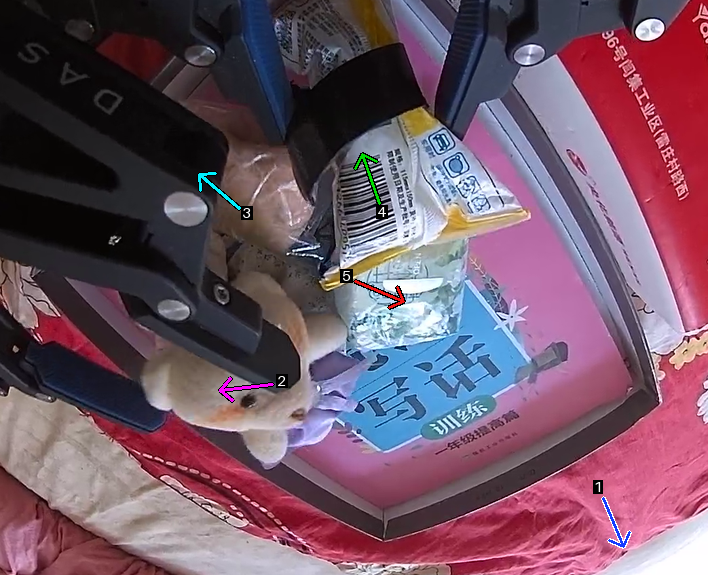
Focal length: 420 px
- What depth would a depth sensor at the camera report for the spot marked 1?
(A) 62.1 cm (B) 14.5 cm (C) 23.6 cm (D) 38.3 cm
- (D) 38.3 cm
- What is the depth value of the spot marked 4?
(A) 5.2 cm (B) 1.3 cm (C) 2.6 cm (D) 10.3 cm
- (D) 10.3 cm
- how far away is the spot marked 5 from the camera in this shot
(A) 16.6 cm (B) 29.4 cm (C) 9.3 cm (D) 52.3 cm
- (A) 16.6 cm
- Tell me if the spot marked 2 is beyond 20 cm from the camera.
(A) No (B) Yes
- (A) No
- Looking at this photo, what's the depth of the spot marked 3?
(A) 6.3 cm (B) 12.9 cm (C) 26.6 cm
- (A) 6.3 cm
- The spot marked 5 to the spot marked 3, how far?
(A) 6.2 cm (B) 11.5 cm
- (B) 11.5 cm
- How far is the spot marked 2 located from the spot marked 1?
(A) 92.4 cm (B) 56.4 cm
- (B) 56.4 cm
